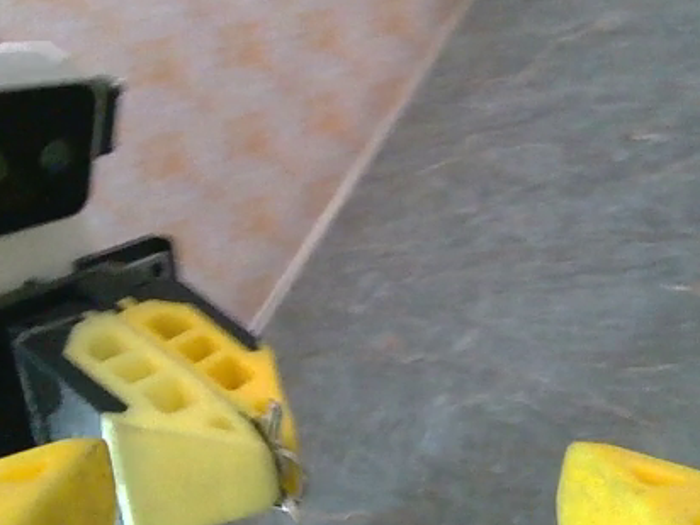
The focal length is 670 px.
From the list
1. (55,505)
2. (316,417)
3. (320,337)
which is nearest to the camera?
(55,505)

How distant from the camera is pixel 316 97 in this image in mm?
744

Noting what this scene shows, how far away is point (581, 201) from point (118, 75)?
0.44 metres

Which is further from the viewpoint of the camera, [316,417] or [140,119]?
[140,119]

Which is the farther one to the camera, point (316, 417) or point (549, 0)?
point (549, 0)

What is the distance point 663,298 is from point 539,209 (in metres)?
0.12

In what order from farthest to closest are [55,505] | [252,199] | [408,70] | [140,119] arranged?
[408,70]
[252,199]
[140,119]
[55,505]

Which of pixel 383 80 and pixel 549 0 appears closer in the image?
pixel 549 0

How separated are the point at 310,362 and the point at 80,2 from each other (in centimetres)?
39.3

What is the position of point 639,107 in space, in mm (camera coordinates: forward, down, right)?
(473, -111, 208)

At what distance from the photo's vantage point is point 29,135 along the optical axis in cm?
16.2

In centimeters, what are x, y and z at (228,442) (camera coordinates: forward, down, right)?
(14.7, 3.9, -2.7)

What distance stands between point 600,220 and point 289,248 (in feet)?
1.33

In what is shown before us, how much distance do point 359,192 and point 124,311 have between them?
0.51 meters

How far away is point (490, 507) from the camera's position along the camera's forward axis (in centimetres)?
40.7

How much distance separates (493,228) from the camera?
516 mm

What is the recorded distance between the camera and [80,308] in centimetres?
18.2

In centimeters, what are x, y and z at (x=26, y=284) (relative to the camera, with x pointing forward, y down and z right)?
(19.6, 0.7, -9.7)

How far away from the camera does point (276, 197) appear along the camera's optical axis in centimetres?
75.1

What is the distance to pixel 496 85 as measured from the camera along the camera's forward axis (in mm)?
603

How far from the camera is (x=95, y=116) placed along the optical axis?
0.17 m

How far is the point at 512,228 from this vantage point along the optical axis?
50.3 centimetres

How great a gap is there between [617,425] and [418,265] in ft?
0.72
